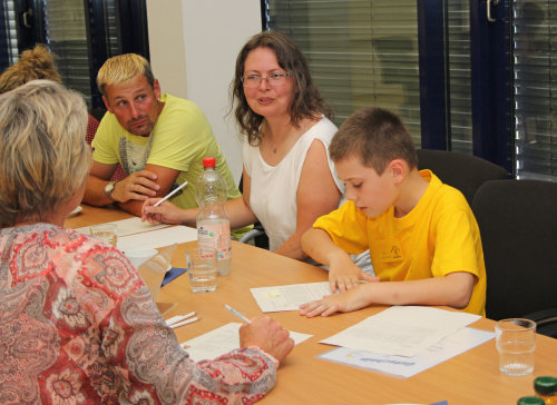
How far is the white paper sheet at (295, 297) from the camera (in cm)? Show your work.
Edge pixels: (255, 300), (331, 293)
True size ≈ 21.1 cm
Apparent size = √((331 - 255)² + (300 - 293)²) = 76 px
Focal length ≈ 760 px
Distance = focal length · true size / apparent size = 760 · 21.1 / 76 = 211.0 cm
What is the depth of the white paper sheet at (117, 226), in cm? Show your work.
Edge pixels: (76, 229), (169, 226)
True size ≈ 37.0 cm
Apparent size = √((169 - 76)² + (229 - 226)²) = 93 px
Distance = focal length · true size / apparent size = 760 · 37.0 / 93 = 302.4 cm
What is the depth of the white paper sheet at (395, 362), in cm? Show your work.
Edge pixels: (323, 359), (493, 332)
True size ≈ 37.3 cm
Apparent size = √((493 - 323)² + (359 - 332)²) = 172 px
Distance = focal length · true size / apparent size = 760 · 37.3 / 172 = 164.8 cm
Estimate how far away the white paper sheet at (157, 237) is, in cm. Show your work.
Edge pixels: (117, 246), (196, 230)
True size ≈ 29.8 cm
Apparent size = √((196 - 117)² + (246 - 230)²) = 81 px
Distance = focal length · true size / apparent size = 760 · 29.8 / 81 = 279.6 cm
